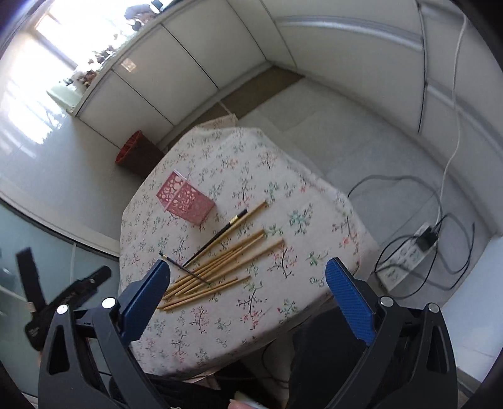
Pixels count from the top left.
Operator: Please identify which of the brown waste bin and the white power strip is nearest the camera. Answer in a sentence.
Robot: The white power strip is closer.
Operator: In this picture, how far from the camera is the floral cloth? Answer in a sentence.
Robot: It's roughly 459 mm from the lens.
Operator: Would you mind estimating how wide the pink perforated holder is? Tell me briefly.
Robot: Maybe 69 mm.
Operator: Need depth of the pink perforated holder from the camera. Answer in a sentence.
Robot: Its depth is about 366 mm.
